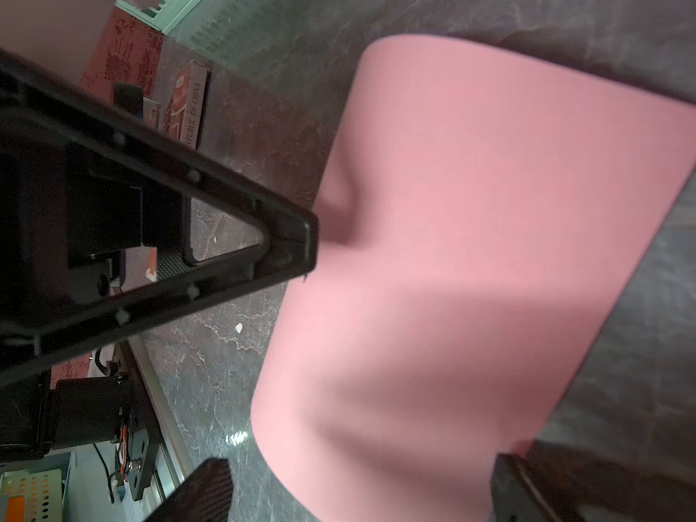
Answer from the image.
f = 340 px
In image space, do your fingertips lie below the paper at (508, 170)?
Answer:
Yes.
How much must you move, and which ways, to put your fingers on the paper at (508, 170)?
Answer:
That's 0.042 m to the right, 0.072 m up and 0.038 m forward.
